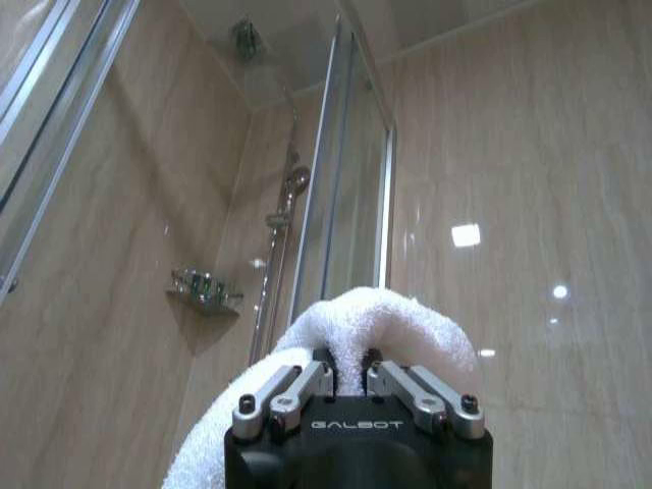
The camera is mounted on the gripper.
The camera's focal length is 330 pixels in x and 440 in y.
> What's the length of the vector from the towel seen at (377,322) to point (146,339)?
roughly 1.30 metres
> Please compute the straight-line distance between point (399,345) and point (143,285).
Looks like 1.30 metres.
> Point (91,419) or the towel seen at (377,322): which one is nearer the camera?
That's the towel seen at (377,322).
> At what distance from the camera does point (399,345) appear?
0.21 metres or so.
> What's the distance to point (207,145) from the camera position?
About 1.55 metres.
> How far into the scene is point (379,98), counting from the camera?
The depth is 1.23 metres.
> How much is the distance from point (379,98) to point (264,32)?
Approximately 0.61 metres.
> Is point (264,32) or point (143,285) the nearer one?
The nearer one is point (143,285).
